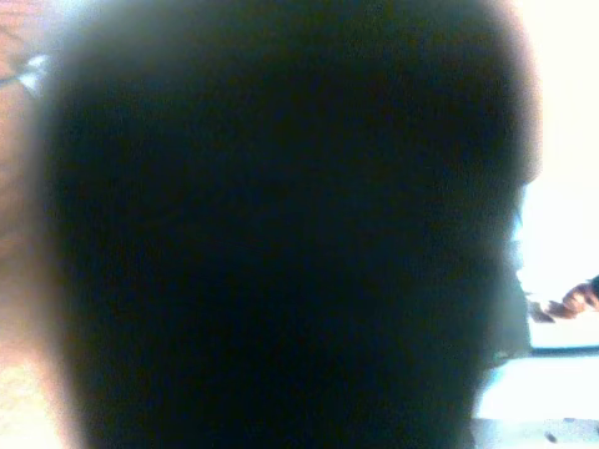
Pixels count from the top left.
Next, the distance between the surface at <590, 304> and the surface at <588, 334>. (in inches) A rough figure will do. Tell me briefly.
Around 1 in.
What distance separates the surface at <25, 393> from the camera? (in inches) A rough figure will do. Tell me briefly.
Around 11 in.
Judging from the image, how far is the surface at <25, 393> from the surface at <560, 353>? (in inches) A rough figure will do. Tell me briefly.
Just about 15 in.
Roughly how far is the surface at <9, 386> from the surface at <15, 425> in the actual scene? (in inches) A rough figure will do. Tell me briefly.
My estimate is 1 in.
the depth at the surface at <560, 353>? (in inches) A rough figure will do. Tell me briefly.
Close to 10 in.
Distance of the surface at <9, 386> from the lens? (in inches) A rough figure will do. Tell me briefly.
11 in or so.
